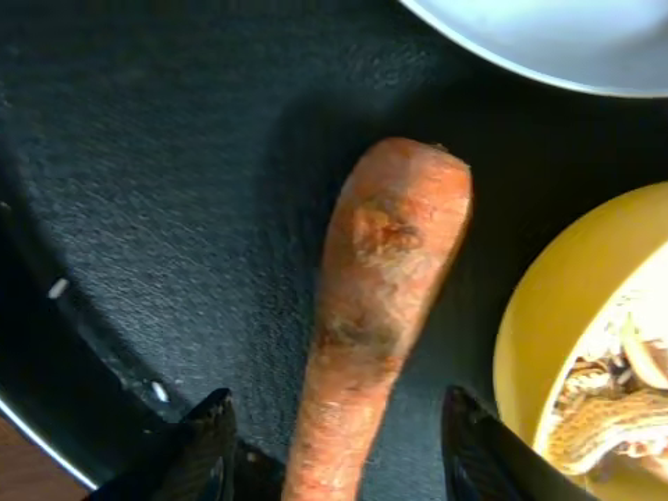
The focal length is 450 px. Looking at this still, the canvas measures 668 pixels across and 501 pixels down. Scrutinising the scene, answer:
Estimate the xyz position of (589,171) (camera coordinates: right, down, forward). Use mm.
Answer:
(71, -22, 123)

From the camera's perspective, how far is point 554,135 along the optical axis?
0.394ft

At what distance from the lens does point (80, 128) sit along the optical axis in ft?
0.364

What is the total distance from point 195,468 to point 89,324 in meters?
0.072

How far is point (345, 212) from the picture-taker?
0.322 ft

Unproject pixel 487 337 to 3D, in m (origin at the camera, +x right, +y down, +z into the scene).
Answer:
(0.046, 0.026, 0.135)

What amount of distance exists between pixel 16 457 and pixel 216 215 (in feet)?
0.321

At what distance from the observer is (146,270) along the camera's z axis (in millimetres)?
122

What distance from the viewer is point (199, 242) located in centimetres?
12.1

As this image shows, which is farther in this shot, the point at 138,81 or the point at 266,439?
the point at 266,439

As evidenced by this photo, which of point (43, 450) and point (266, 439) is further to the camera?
point (266, 439)

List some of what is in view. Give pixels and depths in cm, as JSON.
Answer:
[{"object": "round black tray", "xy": [105, 181], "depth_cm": 11.5}]

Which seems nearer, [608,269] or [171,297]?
[608,269]

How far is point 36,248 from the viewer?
11.7cm

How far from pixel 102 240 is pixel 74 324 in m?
0.025

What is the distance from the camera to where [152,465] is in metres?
0.064

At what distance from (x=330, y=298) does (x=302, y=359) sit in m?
0.037

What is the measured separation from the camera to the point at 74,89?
108 mm
